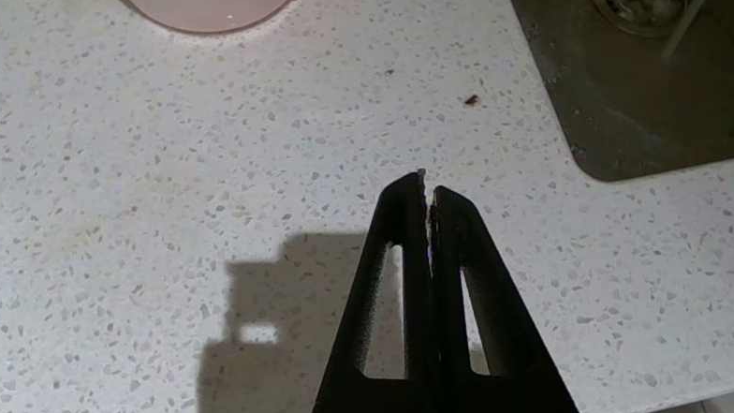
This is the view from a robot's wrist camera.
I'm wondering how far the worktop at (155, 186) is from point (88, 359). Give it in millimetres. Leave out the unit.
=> 82
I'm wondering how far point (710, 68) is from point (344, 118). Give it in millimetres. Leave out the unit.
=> 440
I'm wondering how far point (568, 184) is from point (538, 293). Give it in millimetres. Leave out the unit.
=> 56
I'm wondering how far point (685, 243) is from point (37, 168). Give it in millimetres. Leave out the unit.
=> 301
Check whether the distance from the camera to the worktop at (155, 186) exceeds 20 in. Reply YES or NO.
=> NO
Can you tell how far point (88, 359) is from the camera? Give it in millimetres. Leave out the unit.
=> 250
